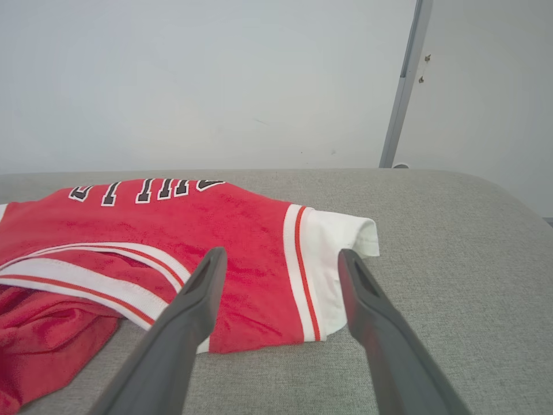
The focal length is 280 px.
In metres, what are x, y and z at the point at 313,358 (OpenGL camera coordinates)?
(0.025, -0.102, -0.192)

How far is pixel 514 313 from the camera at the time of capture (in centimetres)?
22.0

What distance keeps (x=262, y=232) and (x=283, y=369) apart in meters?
0.099

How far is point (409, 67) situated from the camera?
514 mm

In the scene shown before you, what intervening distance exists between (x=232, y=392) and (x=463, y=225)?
0.929 feet

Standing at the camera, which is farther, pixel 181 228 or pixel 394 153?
pixel 394 153

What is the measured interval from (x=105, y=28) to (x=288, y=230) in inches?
17.78

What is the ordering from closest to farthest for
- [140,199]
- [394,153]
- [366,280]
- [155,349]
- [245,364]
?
1. [155,349]
2. [366,280]
3. [245,364]
4. [140,199]
5. [394,153]

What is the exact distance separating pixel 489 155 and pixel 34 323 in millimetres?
814

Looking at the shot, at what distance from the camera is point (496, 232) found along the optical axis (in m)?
0.301

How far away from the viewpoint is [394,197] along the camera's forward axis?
34.7 cm

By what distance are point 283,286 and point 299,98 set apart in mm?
390

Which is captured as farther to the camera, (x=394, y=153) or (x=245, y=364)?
(x=394, y=153)

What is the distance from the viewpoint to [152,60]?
1.514 ft

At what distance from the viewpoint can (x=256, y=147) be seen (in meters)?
0.559

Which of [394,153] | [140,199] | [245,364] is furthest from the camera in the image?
[394,153]

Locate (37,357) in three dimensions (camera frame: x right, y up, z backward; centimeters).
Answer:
(-14.2, -8.9, -16.4)

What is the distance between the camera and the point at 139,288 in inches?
7.38

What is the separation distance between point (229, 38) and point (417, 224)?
1.284 feet

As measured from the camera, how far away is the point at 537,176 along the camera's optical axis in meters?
0.679

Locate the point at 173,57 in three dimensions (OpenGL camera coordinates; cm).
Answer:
(-16.9, 24.5, -46.0)

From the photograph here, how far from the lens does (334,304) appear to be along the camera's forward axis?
205mm

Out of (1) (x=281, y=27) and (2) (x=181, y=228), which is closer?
(2) (x=181, y=228)
